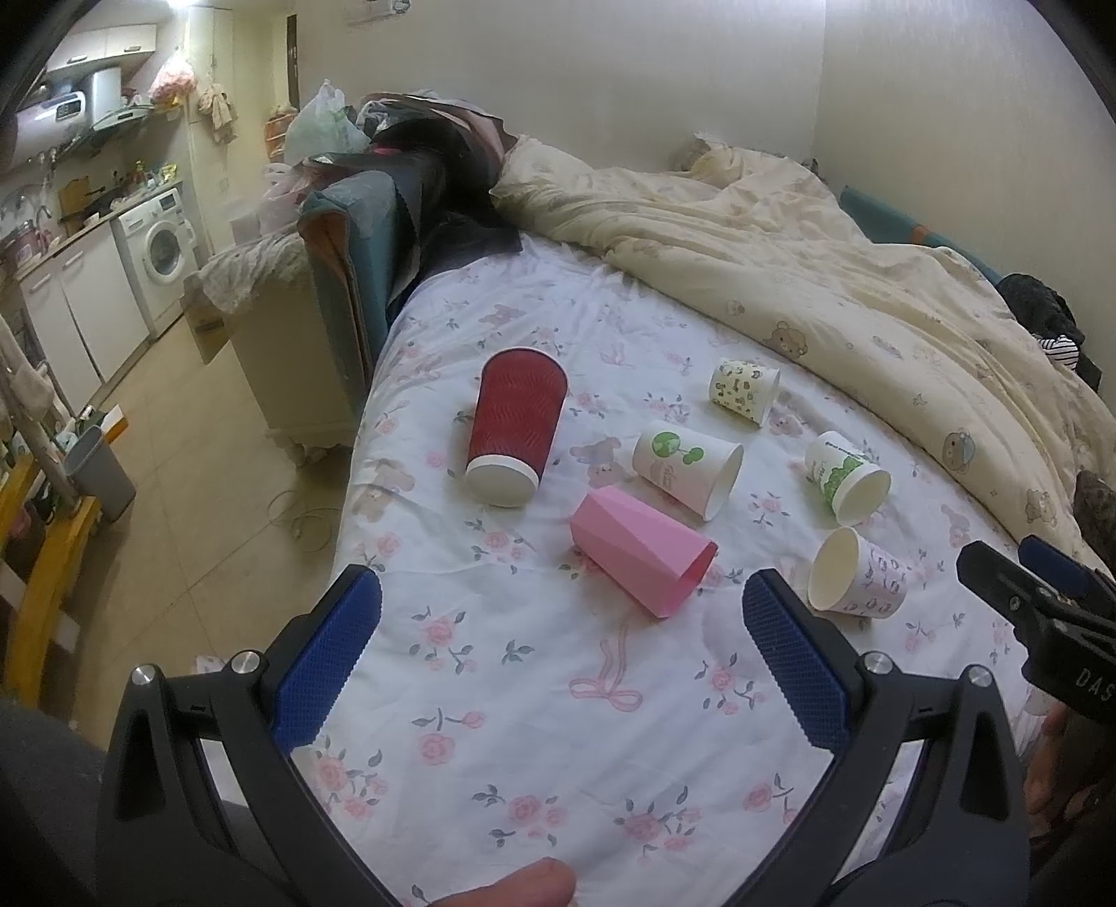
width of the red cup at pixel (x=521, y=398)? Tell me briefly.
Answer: I'd say 7 centimeters.
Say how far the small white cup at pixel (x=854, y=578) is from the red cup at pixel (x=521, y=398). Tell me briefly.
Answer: It's about 30 centimeters.
